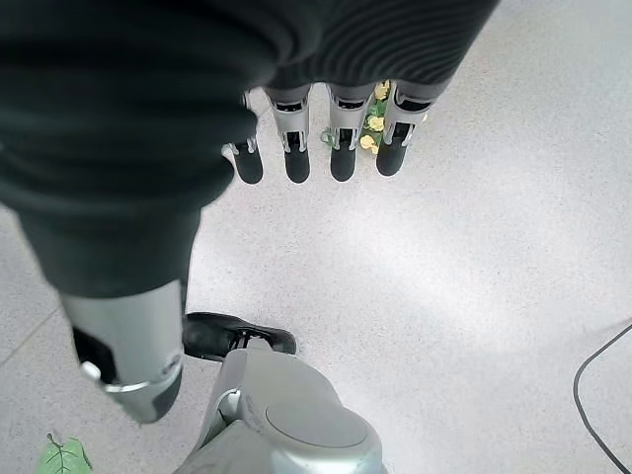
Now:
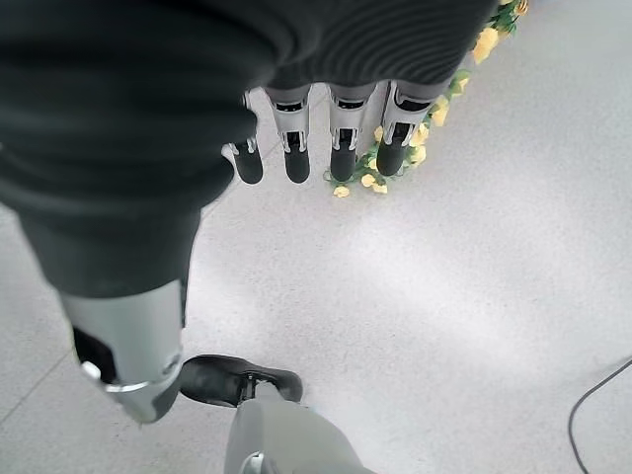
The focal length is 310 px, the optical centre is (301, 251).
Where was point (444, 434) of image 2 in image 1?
[432, 394]
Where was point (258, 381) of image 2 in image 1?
[251, 337]
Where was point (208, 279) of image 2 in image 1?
[203, 239]
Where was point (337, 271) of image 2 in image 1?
[333, 234]
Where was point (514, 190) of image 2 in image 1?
[514, 158]
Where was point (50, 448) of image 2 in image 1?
[43, 400]
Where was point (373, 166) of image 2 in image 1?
[373, 125]
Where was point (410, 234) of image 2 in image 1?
[407, 199]
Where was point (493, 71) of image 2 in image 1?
[499, 36]
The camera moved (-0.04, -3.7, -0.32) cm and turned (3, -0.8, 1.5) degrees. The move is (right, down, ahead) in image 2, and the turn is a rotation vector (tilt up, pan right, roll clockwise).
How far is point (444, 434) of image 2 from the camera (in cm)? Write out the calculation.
Match in image 1: (432, 394)
Lens distortion: small
With the camera's turn undone = (432, 394) rotated by (-3, 0.8, -1.5) degrees = (445, 411)
Shift in y = 411 - 434 = -23 px
Pixels from centre = 411 - 251 = 160 px
Depth = (focal length * move down - pixels from centre * move ahead) / shift = (310 * (-3.7) - 160 * (-0.32)) / (-23) = (-1147 - (-51.2)) / (-23) = -1095.8 / (-23) = 47.6 cm
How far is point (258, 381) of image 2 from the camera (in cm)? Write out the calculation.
Match in image 1: (251, 337)
Lens distortion: small
With the camera's turn undone = (251, 337) rotated by (-3, 0.8, -1.5) degrees = (257, 356)
Shift in y = 356 - 381 = -25 px
Pixels from centre = 356 - 251 = 105 px
Depth = (focal length * move down - pixels from centre * move ahead) / shift = (310 * (-3.7) - 105 * (-0.32)) / (-25) = (-1147 - (-33.6)) / (-25) = -1113.4 / (-25) = 44.5 cm
